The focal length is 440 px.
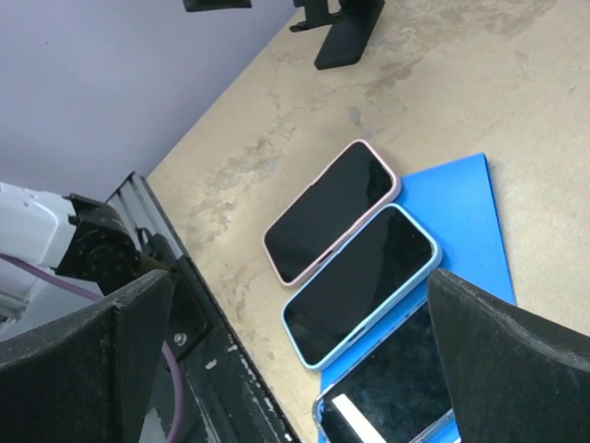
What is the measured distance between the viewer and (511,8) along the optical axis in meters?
0.447

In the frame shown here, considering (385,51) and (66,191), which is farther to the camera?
(66,191)

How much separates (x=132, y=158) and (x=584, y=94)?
634 millimetres

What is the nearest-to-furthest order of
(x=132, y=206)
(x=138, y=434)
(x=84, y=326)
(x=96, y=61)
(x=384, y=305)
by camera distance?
(x=84, y=326), (x=138, y=434), (x=384, y=305), (x=96, y=61), (x=132, y=206)

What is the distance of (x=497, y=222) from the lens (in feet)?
1.092

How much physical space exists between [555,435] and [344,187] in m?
0.348

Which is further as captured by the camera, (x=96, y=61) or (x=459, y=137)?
(x=96, y=61)

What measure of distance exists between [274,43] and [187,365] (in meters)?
0.505

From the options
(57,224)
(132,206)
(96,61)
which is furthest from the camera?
(132,206)

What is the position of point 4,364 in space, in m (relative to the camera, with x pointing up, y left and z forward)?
(-0.023, 0.047, 0.070)

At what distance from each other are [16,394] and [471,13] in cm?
53.8

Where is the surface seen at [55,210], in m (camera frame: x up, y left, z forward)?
(0.010, 0.221, 0.404)

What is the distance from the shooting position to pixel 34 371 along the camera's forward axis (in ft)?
0.239

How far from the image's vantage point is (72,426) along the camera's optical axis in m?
0.085

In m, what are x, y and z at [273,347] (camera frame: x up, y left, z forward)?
(-0.119, 0.020, 0.408)

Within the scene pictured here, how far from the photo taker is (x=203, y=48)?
698mm

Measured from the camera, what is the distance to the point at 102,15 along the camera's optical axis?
0.614m

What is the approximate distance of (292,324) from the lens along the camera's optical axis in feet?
1.281

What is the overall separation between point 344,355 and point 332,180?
0.165 m

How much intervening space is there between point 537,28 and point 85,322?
472 mm

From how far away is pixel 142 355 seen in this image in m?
0.121

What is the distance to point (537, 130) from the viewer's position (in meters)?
0.363

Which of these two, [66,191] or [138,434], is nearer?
[138,434]
